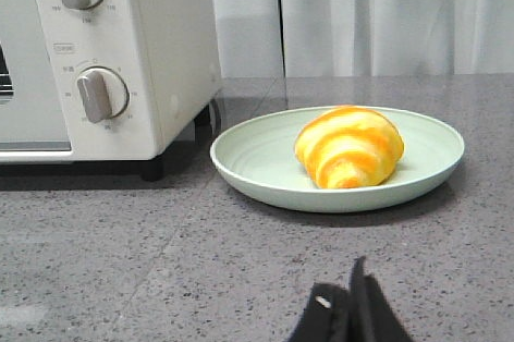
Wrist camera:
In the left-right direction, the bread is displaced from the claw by 5 millimeters right.
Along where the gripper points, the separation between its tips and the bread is 263 millimeters.
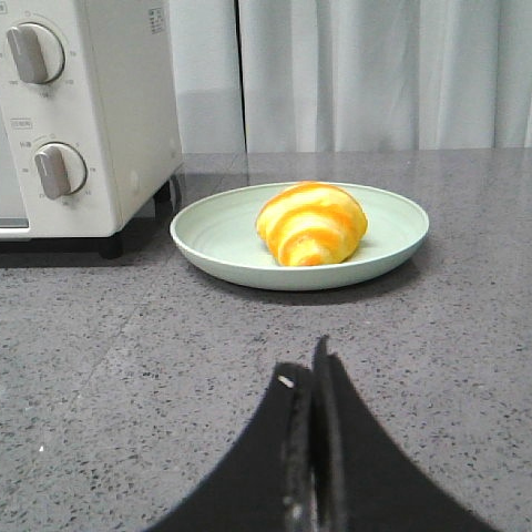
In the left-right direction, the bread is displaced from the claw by 5 millimeters right.
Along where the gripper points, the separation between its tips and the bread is 262 millimeters.
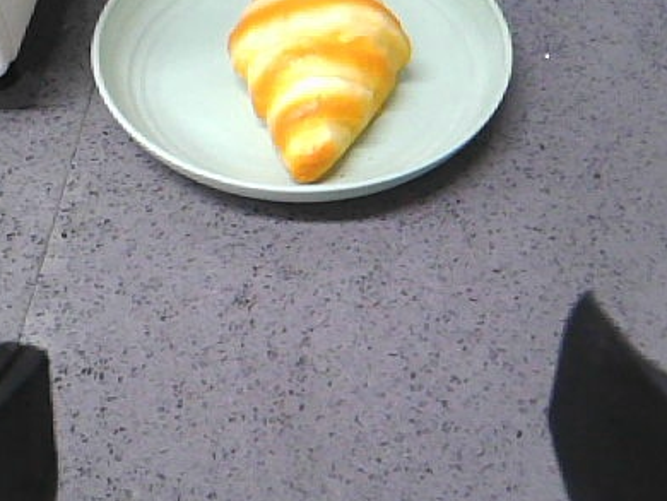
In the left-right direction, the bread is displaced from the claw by 11 millimeters right.
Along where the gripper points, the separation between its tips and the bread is 263 millimeters.
